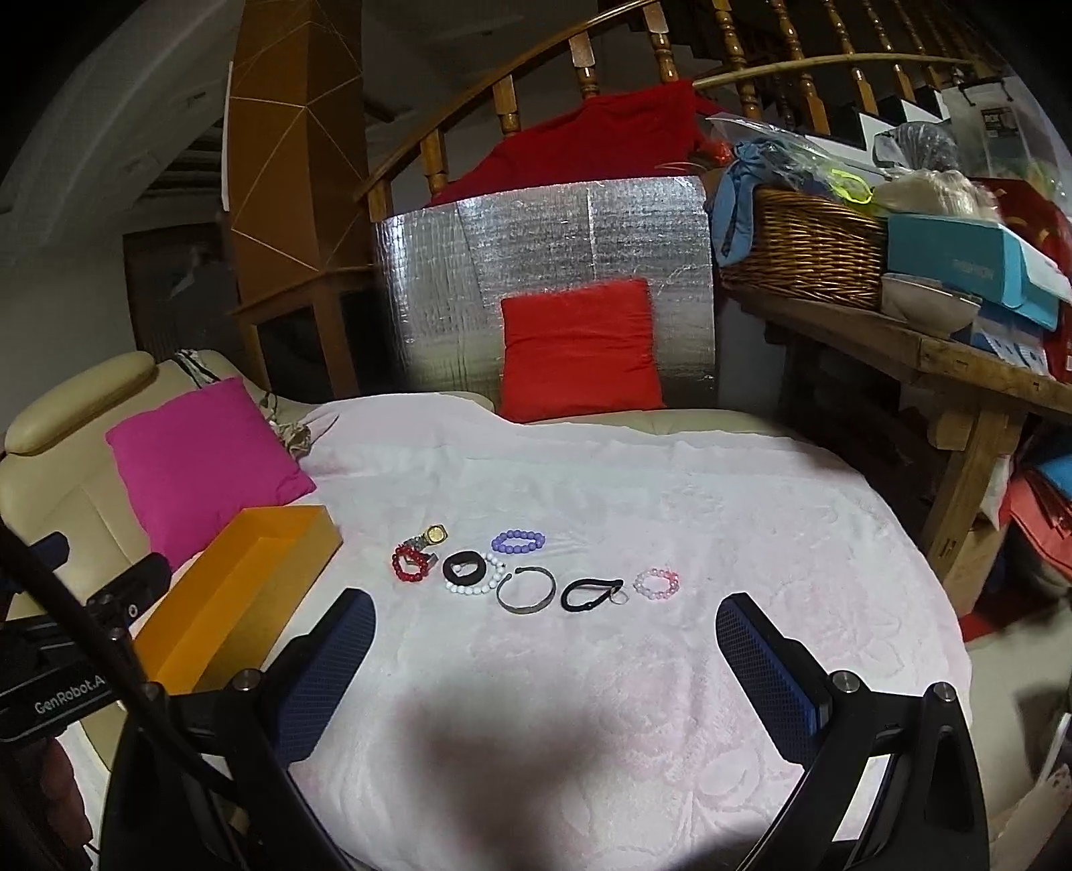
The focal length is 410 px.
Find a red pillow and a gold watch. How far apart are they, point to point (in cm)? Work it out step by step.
Red pillow: at (580, 348), depth ≈ 100.8 cm
Gold watch: at (431, 534), depth ≈ 53.4 cm
Offset across the image ≈ 46.5 cm
Depth offset = 100.8 - 53.4 = 47.4 cm
Straight-line distance = √(offset across the image² + depth offset²) = √(46.5² + 47.4²) = 66.4 cm
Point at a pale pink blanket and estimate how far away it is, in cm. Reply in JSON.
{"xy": [604, 482], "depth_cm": 60.2}
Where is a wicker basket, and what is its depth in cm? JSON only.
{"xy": [810, 248], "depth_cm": 55.2}
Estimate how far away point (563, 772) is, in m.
0.242
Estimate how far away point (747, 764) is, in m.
0.218
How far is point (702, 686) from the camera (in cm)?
28.7
